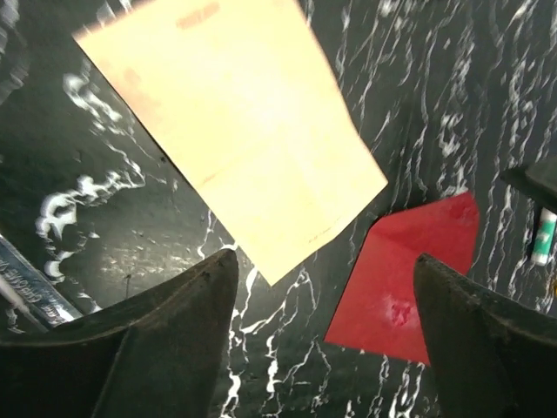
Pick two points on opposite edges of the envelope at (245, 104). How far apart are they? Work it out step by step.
Actual size ≈ 14.1 cm
Endpoints: (173, 162), (319, 45)
Size in the image = √((319 - 173)² + (162 - 45)²) = 187 px
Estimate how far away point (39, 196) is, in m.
0.212
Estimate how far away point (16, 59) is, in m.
0.197
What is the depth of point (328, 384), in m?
0.356
